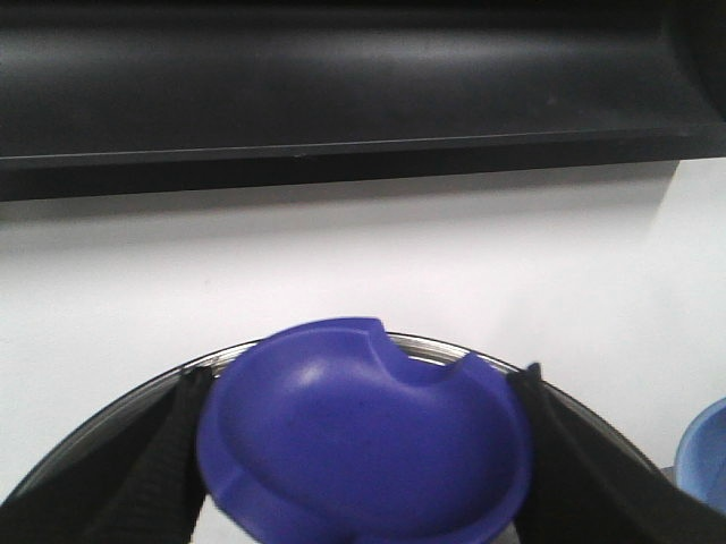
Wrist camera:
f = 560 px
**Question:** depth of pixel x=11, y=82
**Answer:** 293 millimetres

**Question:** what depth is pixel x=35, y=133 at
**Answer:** 287 millimetres

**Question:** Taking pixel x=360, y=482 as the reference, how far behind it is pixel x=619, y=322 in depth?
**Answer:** 386 millimetres

